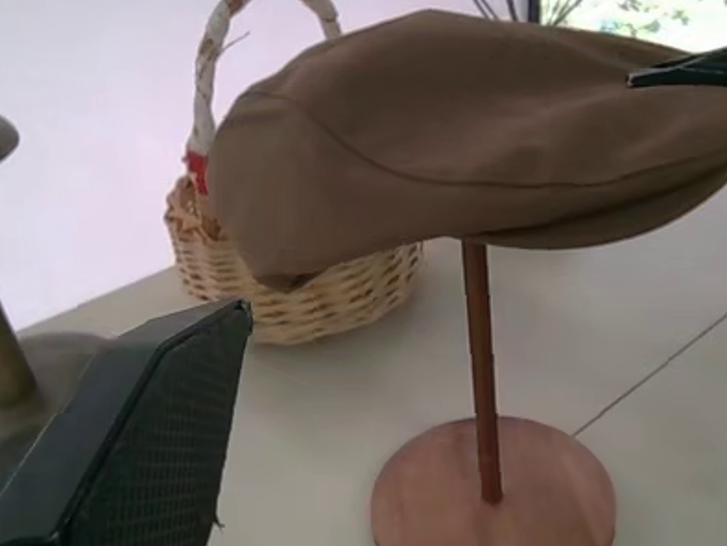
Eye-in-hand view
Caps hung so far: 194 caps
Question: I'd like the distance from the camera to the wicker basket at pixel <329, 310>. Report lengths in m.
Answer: 0.551 meters

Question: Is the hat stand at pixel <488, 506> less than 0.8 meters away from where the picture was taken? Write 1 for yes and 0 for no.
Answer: 1

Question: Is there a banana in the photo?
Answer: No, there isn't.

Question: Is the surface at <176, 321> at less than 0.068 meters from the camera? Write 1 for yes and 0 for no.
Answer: 0

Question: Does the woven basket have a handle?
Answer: Yes, it has a tall handle that rises above its rim.

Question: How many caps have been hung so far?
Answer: 194 caps

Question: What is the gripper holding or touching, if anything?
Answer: One of its fingers appears to be touching or very near the brown flat cap.

